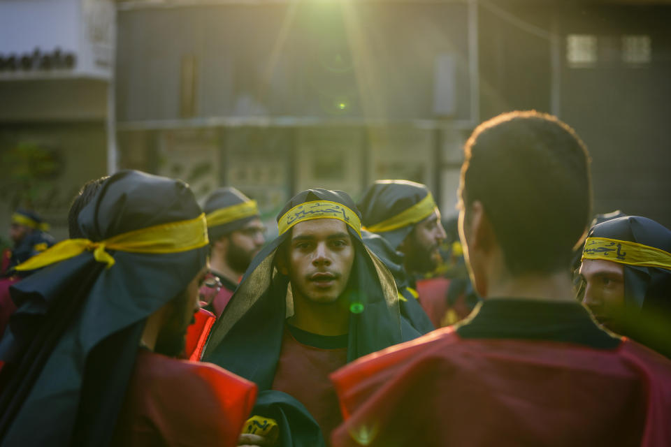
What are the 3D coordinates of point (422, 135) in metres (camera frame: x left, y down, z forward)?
(-2.24, -2.26, 17.06)

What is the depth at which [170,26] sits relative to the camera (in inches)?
713

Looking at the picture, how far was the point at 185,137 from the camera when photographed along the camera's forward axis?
57.9 feet

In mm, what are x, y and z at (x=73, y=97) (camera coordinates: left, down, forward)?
(7344, -3530, 18516)

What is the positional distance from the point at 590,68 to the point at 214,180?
32.5 ft

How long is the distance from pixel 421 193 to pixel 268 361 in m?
2.59

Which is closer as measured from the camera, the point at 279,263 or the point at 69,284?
the point at 69,284

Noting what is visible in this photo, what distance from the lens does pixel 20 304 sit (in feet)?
7.51

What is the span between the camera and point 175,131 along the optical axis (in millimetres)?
17703

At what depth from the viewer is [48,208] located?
18.7 metres

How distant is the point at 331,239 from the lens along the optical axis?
366 cm

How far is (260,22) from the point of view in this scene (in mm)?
17906

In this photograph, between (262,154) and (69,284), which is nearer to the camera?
(69,284)

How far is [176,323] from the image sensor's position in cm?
234

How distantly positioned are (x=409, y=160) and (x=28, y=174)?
1050cm

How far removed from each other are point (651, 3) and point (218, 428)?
55.5 ft

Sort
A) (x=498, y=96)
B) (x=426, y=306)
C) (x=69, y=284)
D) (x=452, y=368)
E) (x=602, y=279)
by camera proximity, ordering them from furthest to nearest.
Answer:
(x=498, y=96)
(x=426, y=306)
(x=602, y=279)
(x=69, y=284)
(x=452, y=368)

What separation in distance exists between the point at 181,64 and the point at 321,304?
15.8 m

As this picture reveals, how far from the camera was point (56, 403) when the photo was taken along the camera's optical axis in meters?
2.02

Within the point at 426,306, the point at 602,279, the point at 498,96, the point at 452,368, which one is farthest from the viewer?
the point at 498,96

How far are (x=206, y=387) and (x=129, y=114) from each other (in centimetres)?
1728

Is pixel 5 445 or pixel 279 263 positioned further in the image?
pixel 279 263

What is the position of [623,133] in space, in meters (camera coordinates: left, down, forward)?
(-6.94, -2.17, 15.97)
